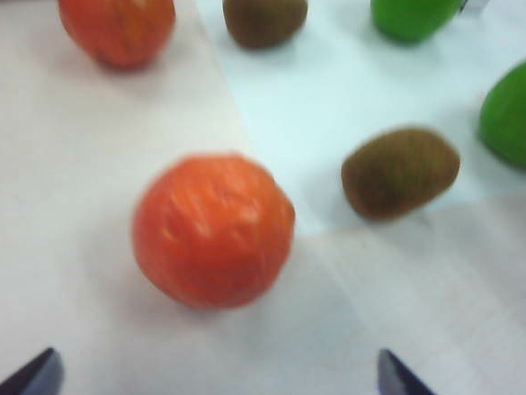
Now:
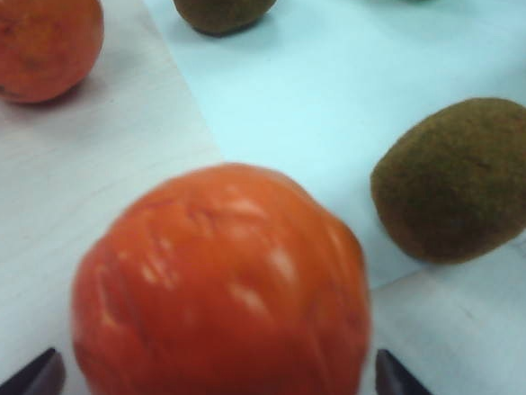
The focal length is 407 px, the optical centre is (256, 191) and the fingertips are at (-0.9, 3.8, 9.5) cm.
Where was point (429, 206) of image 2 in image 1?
[370, 182]
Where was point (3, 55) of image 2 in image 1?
[111, 35]
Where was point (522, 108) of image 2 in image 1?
[436, 136]
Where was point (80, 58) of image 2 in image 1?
[156, 46]
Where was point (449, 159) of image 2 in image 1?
[385, 157]
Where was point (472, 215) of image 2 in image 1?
[392, 189]
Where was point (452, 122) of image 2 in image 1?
[391, 137]
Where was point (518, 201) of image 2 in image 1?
[420, 184]
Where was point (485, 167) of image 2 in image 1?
[404, 164]
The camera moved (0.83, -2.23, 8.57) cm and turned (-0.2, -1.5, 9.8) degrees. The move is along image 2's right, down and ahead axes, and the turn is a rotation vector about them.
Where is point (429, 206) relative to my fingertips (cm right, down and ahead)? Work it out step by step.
In image 1: (370, 182)
Lens distortion: small
With the camera's turn undone = (370, 182) rotated by (0.2, 1.5, -9.8) degrees = (378, 160)
Parallax in x = 378 - 429 = -51 px
Pixels from centre = 378 - 256 = 122 px
Depth = (focal length * move right - pixels from centre * move ahead) / parallax = (407 * 0.83 - 122 * 8.57) / (-51) = (337.81 - 1045.54) / (-51) = -707.73 / (-51) = 13.9 cm
Right of the camera = (x - centre x) * depth / focal length = (429 - 256) * 13.9 / 407 = 5.9 cm
Down from the camera = (y - centre y) * depth / focal length = (206 - 191) * 13.9 / 407 = 0.5 cm
From the fingertips = (right, down, depth) - fingertips = (5.9, 0.5, 13.9) - (-0.9, 3.8, 9.5) = (6.8, -3.3, 4.4) cm
Would the fingertips close on that exact spot? no
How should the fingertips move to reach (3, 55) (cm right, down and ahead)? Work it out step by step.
In image 1: (111, 35)
Lens distortion: small
With the camera's turn undone = (111, 35) rotated by (0.2, 1.5, -9.8) degrees = (98, 61)
Parallax in x = 98 - 3 = 95 px
Pixels from centre = 98 - 256 = -158 px
Depth = (focal length * move right - pixels from centre * move ahead) / parallax = (407 * 0.83 - (-158) * 8.57) / 95 = (337.81 - (-1354.06)) / 95 = 1691.87 / 95 = 17.8 cm
Right of the camera = (x - centre x) * depth / focal length = (3 - 256) * 17.8 / 407 = -11.1 cm
Down from the camera = (y - centre y) * depth / focal length = (55 - 191) * 17.8 / 407 = -5.9 cm
From the fingertips = (right, down, depth) - fingertips = (-11.1, -5.9, 17.8) - (-0.9, 3.8, 9.5) = (-10.2, -9.7, 8.3) cm
Would the fingertips close on that exact spot? no
